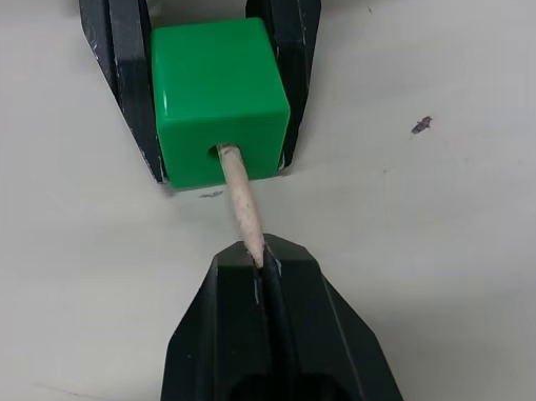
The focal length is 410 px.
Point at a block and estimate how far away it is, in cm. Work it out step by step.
Position in the image: (216, 77)
Opposite edges: (155, 109), (284, 95)
Span in the image = √((284 − 155)² + (109 − 95)²) = 130 px
Actual span ≈ 2.8 cm
Distance from the camera = focal length × actual span / span in the image = 410 × 2.8 / 130 = 8.8 cm
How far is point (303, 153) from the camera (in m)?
0.11
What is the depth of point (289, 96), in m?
0.10
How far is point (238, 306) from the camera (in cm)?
6.8
